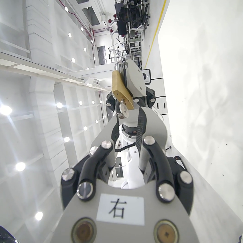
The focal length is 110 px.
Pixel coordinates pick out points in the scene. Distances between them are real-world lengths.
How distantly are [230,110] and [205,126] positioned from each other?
3.92 inches

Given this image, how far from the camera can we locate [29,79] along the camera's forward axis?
3.292 meters

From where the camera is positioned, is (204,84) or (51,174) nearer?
(204,84)

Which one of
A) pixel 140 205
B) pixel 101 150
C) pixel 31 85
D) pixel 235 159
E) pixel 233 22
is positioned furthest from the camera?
pixel 31 85

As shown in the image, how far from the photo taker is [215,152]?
0.902 ft

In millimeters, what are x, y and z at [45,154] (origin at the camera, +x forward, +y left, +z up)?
(3730, 2590, -1126)

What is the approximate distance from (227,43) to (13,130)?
13.812 ft

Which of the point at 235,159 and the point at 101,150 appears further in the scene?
the point at 235,159

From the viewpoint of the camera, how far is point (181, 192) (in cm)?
7.4

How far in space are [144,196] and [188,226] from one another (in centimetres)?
2.7

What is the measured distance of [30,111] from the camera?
340.2 cm

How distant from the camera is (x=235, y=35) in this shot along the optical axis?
15.6 cm

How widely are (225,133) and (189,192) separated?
243 mm

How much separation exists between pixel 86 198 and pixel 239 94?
277 millimetres

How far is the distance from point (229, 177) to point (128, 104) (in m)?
0.284

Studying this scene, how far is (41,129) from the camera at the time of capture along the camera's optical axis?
352.0 cm

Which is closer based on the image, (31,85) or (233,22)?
(233,22)

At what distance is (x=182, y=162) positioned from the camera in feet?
6.289

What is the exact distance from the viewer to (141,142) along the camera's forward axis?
10.8 cm

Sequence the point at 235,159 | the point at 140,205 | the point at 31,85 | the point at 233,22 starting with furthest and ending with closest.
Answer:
the point at 31,85, the point at 235,159, the point at 233,22, the point at 140,205

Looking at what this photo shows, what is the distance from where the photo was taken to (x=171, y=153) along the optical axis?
2.588m

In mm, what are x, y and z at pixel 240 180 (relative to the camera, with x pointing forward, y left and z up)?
(204, -244, -123)

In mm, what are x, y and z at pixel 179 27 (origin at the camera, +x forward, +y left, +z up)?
(327, -194, 312)
